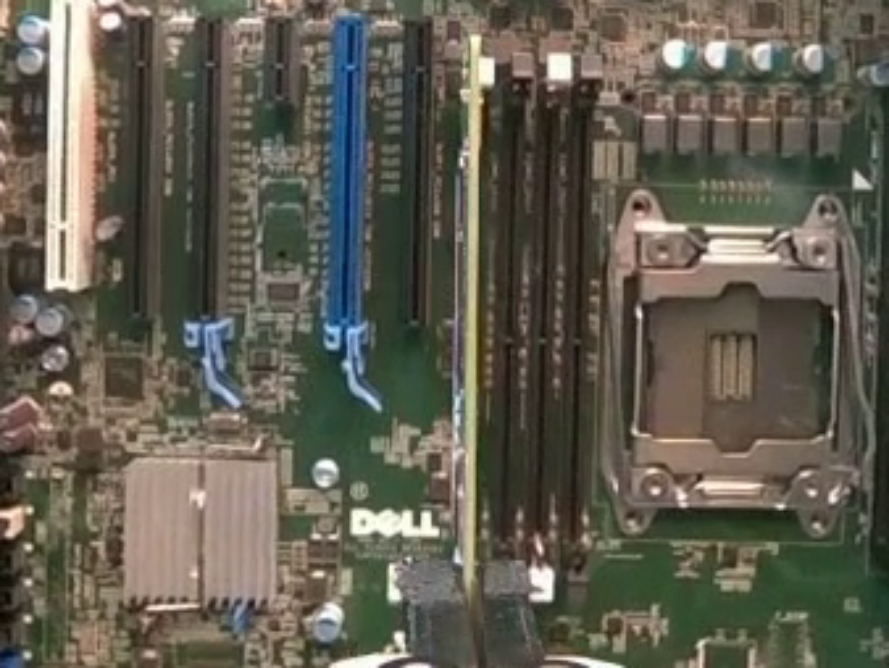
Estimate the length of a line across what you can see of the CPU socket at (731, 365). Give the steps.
True span ~ 8.4 cm
Endpoints: (729, 507), (733, 226)
Span in pixels = sqrt((733 - 729)**2 + (507 - 226)**2) = 281 px
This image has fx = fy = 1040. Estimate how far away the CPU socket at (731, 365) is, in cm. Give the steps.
Depth = focal length * true span / span in pixels = 1040 * 8.4 / 281 = 31.1 cm
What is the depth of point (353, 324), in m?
0.305
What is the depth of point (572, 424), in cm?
31.0
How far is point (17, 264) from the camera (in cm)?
30.9
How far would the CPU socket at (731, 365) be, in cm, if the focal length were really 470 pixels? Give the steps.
Depth = focal length * true span / span in pixels = 470 * 8.4 / 281 = 14.0 cm
